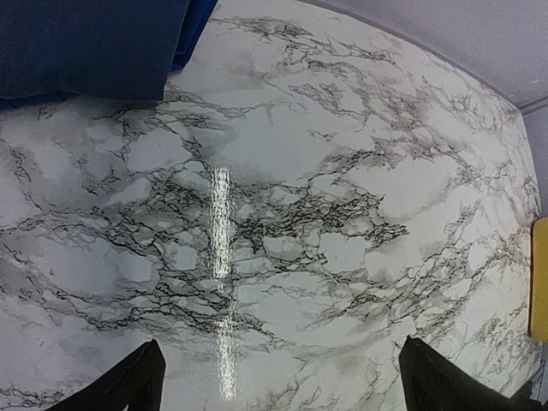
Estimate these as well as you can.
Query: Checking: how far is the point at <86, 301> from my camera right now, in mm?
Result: roughly 198 millimetres
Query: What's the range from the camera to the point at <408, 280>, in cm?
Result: roughly 31.8 centimetres
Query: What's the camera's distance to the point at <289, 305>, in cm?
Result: roughly 26.2 centimetres
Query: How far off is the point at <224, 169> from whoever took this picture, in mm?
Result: roughly 259 millimetres
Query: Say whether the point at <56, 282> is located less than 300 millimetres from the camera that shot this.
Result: yes
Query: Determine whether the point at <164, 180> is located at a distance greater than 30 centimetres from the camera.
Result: no
